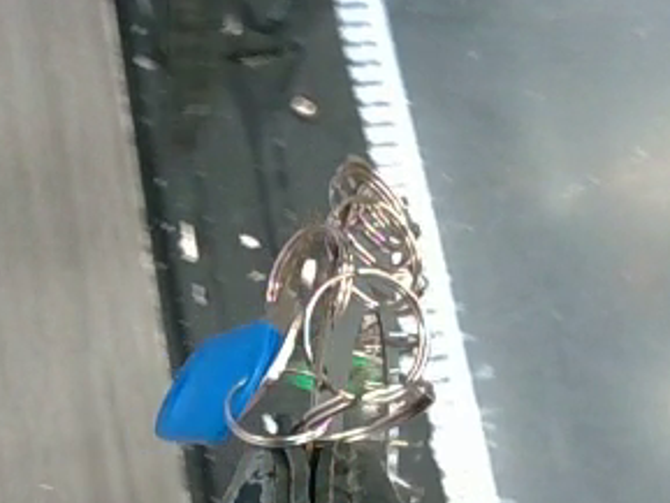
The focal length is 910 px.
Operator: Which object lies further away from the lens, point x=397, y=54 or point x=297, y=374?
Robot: Point x=397, y=54.
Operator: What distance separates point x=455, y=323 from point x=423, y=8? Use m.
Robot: 0.167 meters.
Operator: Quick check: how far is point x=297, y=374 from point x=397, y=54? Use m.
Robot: 0.353 meters.
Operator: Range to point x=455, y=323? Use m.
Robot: 0.435 meters.
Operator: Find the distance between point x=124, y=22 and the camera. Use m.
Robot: 0.450 meters.
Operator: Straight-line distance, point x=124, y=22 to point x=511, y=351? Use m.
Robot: 0.244 meters.
